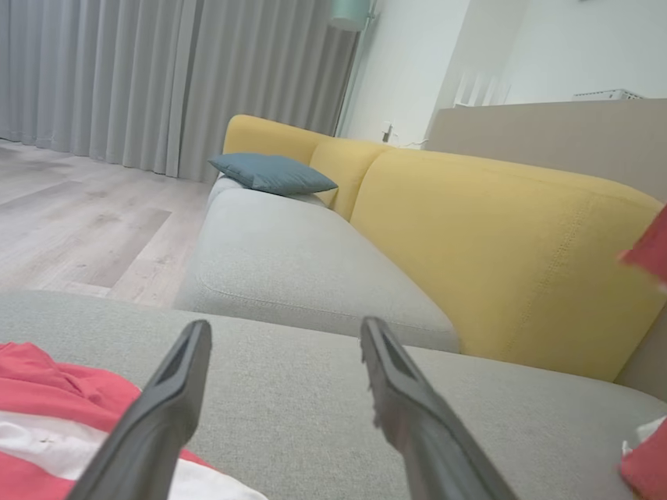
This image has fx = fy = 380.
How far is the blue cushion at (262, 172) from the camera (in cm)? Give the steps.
Real size: about 64.7 cm
Edges: (208, 161), (337, 187)
Size in pixels = sqrt((337 - 208)^2 + (187 - 161)^2) = 132 px
Distance = focal length * real size / size in pixels = 380 * 64.7 / 132 = 186.3 cm
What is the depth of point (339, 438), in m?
0.319
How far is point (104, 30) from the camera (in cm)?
310.3
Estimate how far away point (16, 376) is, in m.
0.231
